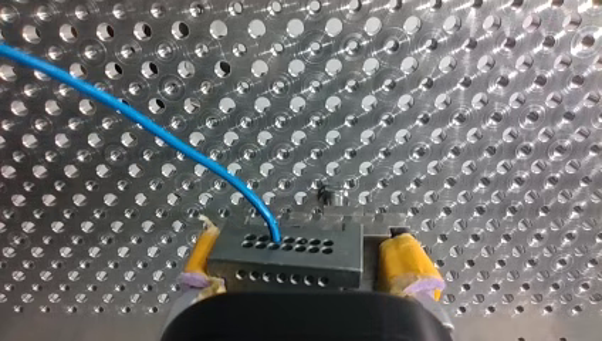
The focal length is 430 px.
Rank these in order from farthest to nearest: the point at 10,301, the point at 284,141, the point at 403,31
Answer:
1. the point at 10,301
2. the point at 284,141
3. the point at 403,31

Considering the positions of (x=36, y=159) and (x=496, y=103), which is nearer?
(x=496, y=103)

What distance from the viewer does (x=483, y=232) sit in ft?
0.872

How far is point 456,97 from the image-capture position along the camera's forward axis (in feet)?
0.754

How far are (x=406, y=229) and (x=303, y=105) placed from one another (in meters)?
0.098

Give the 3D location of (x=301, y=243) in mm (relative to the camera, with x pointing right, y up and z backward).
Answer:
(0, -21, -149)

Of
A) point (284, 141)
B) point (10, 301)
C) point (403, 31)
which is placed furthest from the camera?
point (10, 301)

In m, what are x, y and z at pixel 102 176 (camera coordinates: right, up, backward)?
(-0.121, 0.003, -0.259)

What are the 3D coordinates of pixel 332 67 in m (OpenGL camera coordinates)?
(0.016, 0.061, -0.225)

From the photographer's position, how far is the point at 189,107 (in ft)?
0.781

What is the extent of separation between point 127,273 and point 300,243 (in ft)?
0.619

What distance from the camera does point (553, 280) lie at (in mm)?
279

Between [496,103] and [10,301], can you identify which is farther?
[10,301]

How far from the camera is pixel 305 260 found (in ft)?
0.473

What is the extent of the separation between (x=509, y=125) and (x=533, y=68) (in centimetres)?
3.1

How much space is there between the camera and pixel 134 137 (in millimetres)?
250

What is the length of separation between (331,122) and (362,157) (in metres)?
0.028

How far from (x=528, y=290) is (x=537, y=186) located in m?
0.077

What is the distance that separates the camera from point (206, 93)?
23.4 cm

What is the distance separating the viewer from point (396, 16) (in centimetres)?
21.3

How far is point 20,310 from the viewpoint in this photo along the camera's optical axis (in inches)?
12.16

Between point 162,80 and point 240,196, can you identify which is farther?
point 240,196

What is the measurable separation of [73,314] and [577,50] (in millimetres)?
357
